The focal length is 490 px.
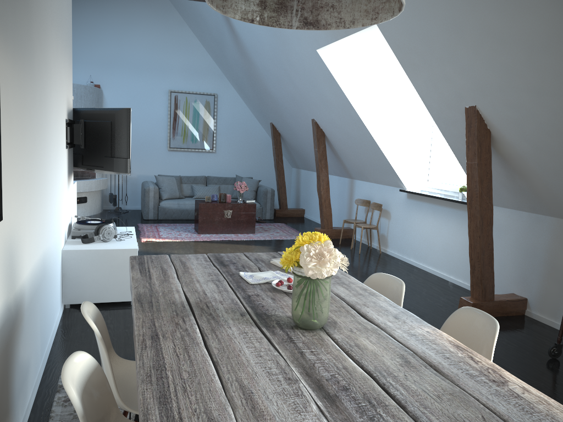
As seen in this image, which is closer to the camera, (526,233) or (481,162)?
(481,162)

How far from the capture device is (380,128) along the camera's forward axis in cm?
619

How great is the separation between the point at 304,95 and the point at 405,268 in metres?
2.89

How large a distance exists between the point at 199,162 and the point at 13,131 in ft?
26.1

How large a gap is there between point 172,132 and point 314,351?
28.6ft

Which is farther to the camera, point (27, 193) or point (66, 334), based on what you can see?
point (66, 334)

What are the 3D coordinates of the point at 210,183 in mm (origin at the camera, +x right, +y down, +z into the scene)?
(-1399, -545, 9578)

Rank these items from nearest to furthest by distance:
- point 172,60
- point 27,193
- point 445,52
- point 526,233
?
point 27,193
point 445,52
point 526,233
point 172,60

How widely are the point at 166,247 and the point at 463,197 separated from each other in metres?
3.81

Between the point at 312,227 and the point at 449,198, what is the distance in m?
3.57

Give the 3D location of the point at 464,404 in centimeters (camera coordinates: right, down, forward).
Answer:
(50, 53, 134)

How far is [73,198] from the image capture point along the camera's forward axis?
5.27 metres

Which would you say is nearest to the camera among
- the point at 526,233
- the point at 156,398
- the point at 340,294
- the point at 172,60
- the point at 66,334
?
the point at 156,398

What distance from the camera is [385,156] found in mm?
6291

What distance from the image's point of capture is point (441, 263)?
5754mm

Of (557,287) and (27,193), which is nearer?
(27,193)

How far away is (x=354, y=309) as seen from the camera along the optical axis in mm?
2107

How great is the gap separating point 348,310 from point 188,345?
73 centimetres

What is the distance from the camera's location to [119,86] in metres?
9.39

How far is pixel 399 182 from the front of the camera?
21.3 ft

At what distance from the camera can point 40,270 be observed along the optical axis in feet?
9.72

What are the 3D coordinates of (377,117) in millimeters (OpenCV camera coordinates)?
(1211, -1183, 6154)

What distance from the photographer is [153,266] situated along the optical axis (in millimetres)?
2612
